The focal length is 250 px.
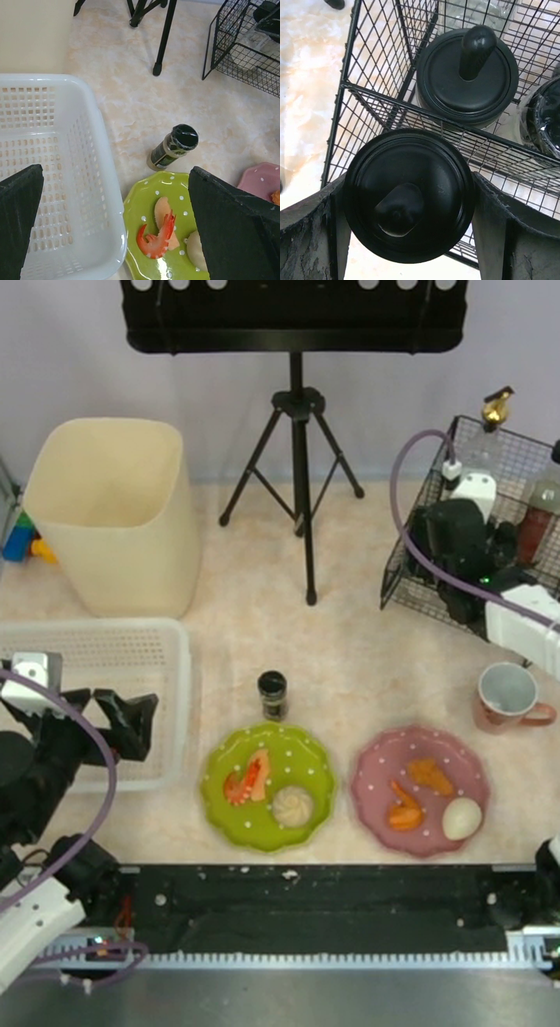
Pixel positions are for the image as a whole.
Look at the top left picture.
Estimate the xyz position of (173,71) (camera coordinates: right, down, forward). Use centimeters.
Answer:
(7.4, -15.5, 58.0)

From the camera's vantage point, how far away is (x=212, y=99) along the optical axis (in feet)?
1.902

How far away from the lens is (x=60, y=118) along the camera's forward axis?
387mm

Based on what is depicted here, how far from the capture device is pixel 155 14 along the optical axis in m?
0.657

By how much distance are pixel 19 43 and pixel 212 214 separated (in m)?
0.338

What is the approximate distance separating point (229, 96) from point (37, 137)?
436 mm

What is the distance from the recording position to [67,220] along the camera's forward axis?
1.166 feet

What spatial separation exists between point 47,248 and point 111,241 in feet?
0.378

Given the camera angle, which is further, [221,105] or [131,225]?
[221,105]

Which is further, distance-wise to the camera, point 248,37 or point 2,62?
point 248,37

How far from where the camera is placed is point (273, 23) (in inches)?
18.05

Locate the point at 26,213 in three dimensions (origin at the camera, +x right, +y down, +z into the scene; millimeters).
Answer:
(-56, 36, 118)

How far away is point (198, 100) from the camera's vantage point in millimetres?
565

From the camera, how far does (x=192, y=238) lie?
15.10 inches

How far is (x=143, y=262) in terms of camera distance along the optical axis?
0.360 m

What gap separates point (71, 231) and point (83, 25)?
0.439m

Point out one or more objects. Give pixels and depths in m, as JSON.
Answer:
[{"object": "white basket", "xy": [95, 117], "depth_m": 0.331}, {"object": "green plate", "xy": [140, 201], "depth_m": 0.401}, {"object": "small dark-capped shaker", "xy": [174, 146], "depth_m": 0.368}]

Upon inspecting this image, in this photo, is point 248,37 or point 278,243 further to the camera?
point 248,37
